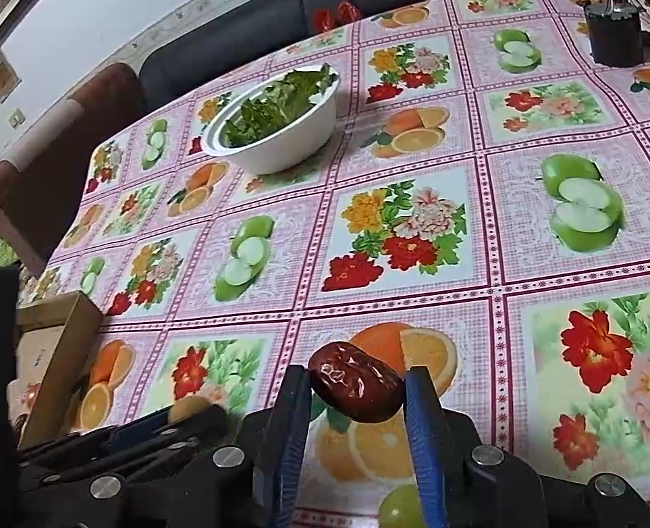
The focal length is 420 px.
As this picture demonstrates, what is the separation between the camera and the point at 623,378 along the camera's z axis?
14.4 cm

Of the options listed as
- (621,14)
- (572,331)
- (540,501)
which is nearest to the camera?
(540,501)

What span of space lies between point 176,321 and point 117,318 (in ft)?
0.302

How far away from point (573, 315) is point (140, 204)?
0.500m

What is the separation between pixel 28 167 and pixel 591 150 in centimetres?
161.1

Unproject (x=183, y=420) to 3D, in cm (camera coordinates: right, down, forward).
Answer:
(-7.4, 8.0, 19.5)

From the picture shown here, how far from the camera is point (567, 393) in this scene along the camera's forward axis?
0.506 ft

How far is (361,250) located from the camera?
275 mm

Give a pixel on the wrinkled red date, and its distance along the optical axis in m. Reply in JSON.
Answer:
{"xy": [357, 391], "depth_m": 0.111}

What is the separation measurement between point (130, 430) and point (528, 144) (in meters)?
0.316

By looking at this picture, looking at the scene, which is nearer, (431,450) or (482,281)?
(431,450)

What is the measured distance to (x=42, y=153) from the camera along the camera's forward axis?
1.257m

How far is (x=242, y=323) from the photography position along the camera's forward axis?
0.277 m

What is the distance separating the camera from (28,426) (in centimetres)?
25.3

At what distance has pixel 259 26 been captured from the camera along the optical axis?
1334 mm

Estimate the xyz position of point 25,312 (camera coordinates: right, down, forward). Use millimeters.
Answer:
(-360, 56, 400)

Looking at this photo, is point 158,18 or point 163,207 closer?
point 163,207

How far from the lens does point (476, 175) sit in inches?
10.63
